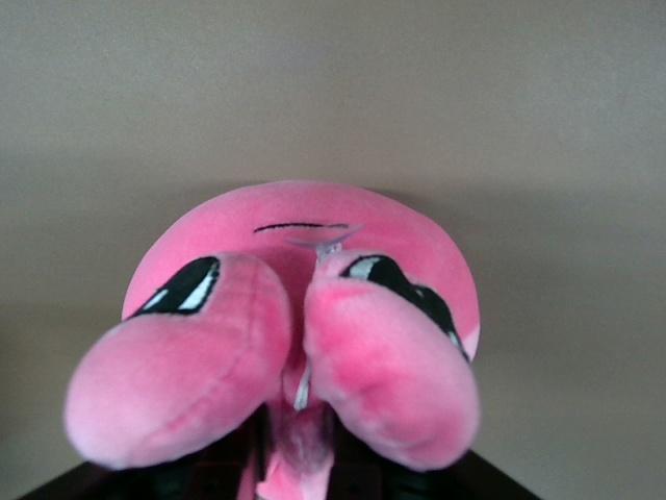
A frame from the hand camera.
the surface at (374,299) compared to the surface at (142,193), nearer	The surface at (374,299).
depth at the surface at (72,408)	8.4 cm.
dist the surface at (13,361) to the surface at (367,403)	31.8 cm.
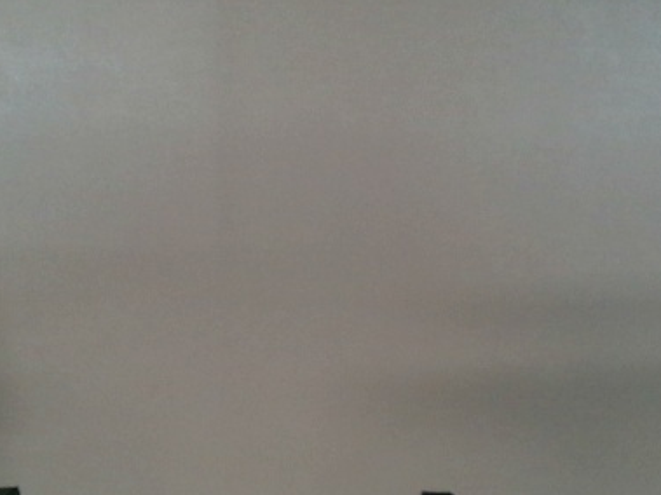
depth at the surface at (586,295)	58.5 cm.
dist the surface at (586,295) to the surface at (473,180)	13.9 cm.
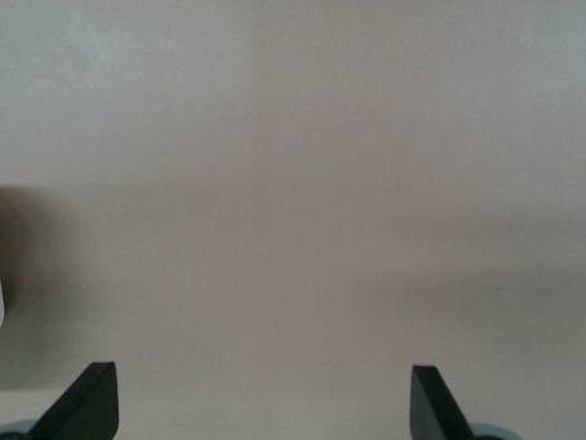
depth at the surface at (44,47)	53.8 cm.
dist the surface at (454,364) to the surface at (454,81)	33.2 cm.
